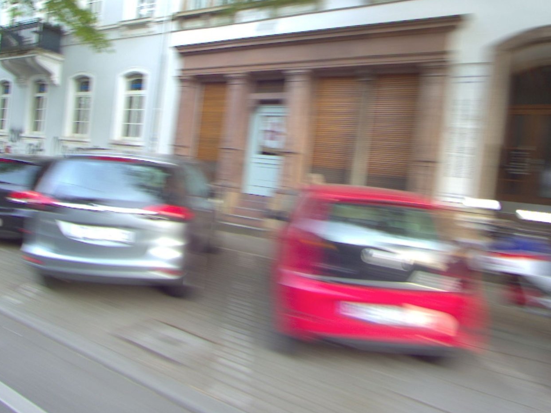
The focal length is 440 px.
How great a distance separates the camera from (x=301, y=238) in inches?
147

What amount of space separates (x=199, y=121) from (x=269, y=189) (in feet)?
9.79

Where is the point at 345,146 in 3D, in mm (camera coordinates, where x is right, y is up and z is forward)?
(1593, 1313, 10006)

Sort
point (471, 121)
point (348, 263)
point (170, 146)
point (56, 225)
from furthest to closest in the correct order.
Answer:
point (170, 146), point (471, 121), point (56, 225), point (348, 263)

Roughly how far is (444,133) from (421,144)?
0.46m

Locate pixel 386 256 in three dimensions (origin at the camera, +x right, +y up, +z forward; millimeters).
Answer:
(865, -376, 3471)

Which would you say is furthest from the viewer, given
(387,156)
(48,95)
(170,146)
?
(48,95)

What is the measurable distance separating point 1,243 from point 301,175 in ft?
20.4

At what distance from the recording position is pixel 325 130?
33.6 feet

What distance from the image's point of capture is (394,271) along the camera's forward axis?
3.60m

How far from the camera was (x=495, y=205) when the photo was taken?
9.45 metres

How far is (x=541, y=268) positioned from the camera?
15.8 feet

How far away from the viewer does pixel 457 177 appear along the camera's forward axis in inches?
332

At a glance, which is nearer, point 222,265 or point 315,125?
point 222,265

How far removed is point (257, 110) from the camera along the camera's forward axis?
1145 centimetres

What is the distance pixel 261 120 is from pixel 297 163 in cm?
188

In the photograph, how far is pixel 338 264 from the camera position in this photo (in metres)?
3.56

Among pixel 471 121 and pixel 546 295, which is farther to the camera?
pixel 471 121

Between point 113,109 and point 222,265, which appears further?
point 113,109

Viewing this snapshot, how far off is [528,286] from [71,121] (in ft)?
48.4

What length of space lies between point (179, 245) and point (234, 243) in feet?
15.3

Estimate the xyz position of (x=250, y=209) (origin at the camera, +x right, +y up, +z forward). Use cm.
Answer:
(-64, -7, 1114)

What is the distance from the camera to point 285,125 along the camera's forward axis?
10324 millimetres
